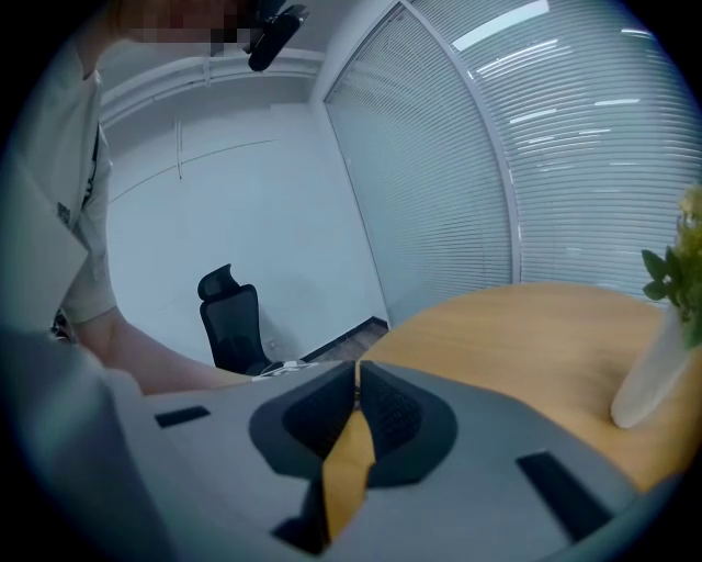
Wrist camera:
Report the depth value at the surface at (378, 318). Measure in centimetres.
178.9 centimetres.

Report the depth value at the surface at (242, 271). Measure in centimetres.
120.3 centimetres.

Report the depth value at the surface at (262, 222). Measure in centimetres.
122.6 centimetres.

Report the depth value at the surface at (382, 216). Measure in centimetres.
117.5 centimetres.

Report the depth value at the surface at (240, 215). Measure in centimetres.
113.5 centimetres.

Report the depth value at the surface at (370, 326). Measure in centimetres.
189.8 centimetres.

